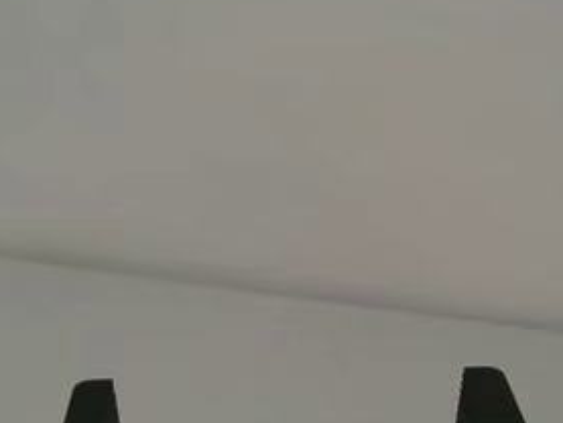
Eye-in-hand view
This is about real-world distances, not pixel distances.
(1) need distance the spot at x=535, y=297 to the spot at x=415, y=234
A rough figure will do. Use a full sentence.
Solution: The spot at x=535, y=297 and the spot at x=415, y=234 sit about 3 inches from each other.
(2) need distance the spot at x=37, y=289 to the spot at x=342, y=232
A rough figure will do. Use a full sentence.
Solution: The spot at x=37, y=289 and the spot at x=342, y=232 sit about 7 inches from each other.
(3) need distance the spot at x=387, y=324 to the spot at x=539, y=31
A rough figure will do. Use a full sentence.
Solution: The spot at x=387, y=324 and the spot at x=539, y=31 sit about 7 inches from each other.
(4) Distance of the spot at x=342, y=232 from the lens? A rough figure will do. Tell me briefly.
Solution: The spot at x=342, y=232 is at a depth of 18 inches.
(5) Which one is deeper in the image, the spot at x=415, y=234 or the spot at x=539, y=31? Use a full sentence.
Solution: Of the spot at x=539, y=31 and the spot at x=415, y=234, the one with the larger depth is the spot at x=415, y=234.
